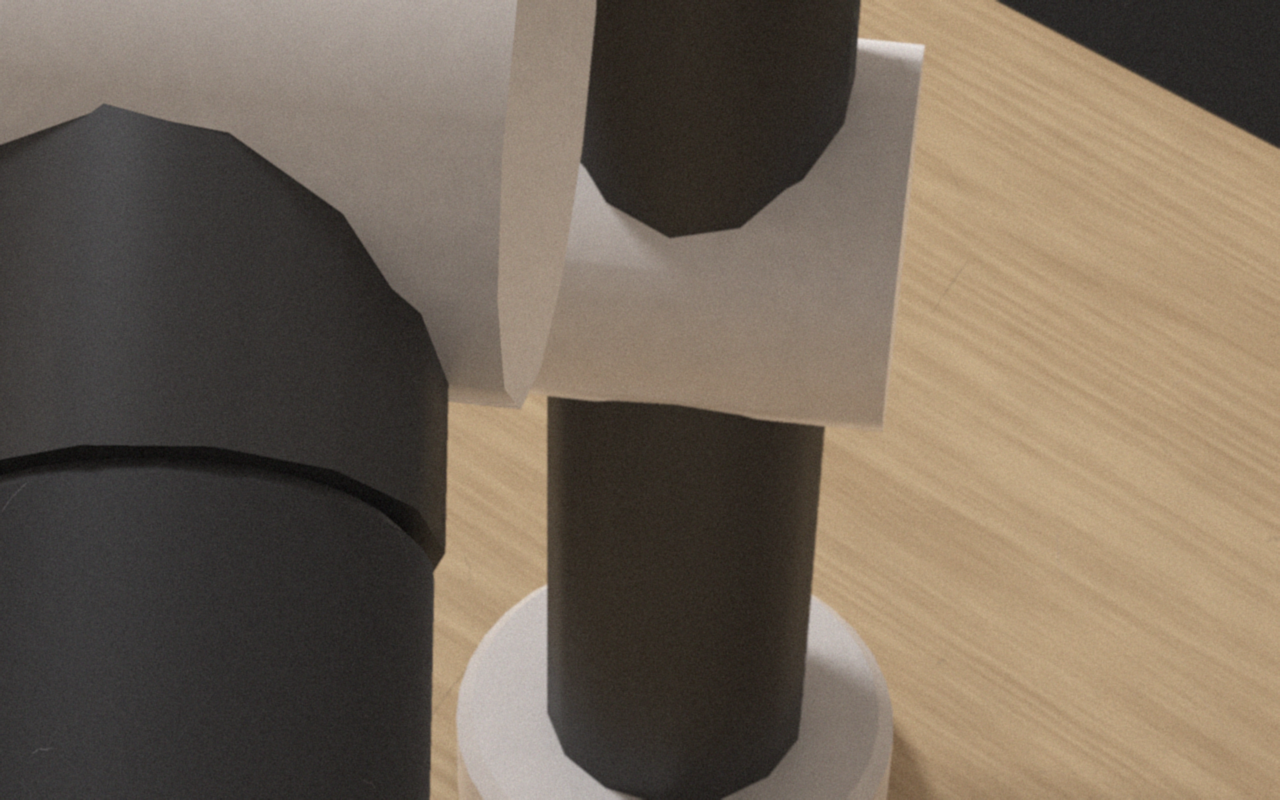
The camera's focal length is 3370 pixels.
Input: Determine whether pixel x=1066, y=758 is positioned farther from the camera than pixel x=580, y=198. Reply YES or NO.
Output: YES
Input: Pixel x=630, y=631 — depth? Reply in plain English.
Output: Approximately 79.6 cm.
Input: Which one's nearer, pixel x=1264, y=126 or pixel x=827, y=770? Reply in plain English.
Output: Going with pixel x=827, y=770.
